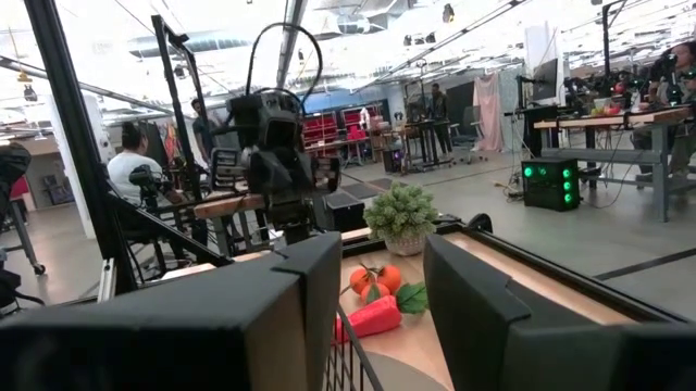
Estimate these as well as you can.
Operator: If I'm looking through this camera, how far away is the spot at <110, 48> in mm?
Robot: 4504 millimetres
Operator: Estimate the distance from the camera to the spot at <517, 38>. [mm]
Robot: 5407 millimetres
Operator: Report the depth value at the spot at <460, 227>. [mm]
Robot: 831 millimetres
